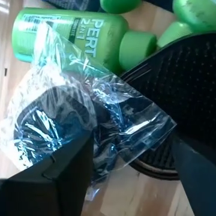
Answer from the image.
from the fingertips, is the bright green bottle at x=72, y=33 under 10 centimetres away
Yes
